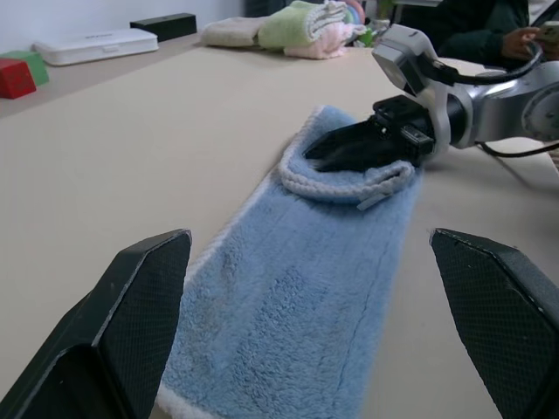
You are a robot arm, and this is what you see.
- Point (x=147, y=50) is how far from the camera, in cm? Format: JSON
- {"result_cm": 65.5}
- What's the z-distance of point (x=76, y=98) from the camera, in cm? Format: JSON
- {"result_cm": 45.2}
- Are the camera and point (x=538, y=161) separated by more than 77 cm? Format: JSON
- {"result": false}
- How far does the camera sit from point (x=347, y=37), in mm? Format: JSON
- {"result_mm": 671}
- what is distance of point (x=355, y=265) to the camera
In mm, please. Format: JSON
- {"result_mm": 211}
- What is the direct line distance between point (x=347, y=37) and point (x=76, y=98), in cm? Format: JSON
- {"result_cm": 49.9}
